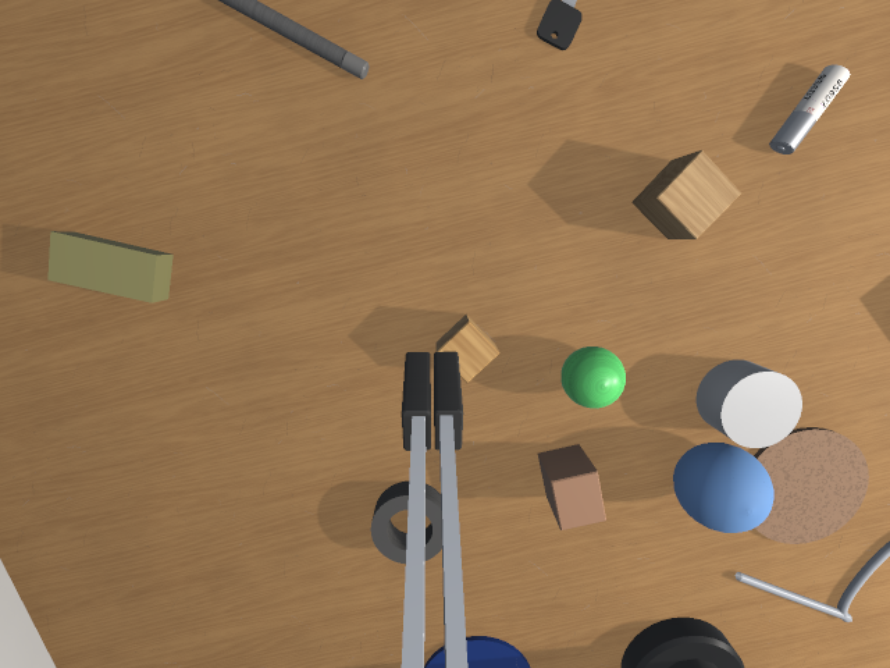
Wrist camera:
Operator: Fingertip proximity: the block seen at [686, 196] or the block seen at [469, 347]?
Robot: block seen at [469, 347]
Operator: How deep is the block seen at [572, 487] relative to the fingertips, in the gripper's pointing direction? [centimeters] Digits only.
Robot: 5.6
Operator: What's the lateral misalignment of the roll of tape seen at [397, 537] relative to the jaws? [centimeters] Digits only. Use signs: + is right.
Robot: -2.8
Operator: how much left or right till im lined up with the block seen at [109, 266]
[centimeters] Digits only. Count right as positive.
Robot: -19.5
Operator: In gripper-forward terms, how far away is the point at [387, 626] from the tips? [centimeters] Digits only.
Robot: 3.9
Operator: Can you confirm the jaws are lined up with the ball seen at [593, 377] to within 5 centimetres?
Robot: no
